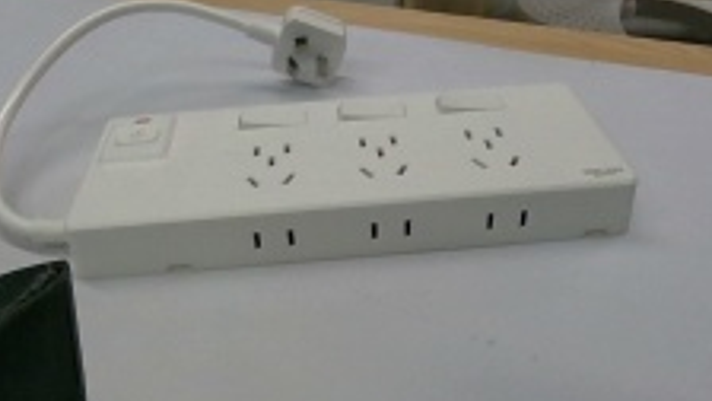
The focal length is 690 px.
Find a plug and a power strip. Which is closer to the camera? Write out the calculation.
Plug: pixel (313, 36), depth ≈ 36.6 cm
Power strip: pixel (468, 167), depth ≈ 26.8 cm
Depths: 26.8 < 36.6
Closer: power strip
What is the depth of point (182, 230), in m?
0.254
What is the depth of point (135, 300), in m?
0.253
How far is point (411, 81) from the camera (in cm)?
38.7
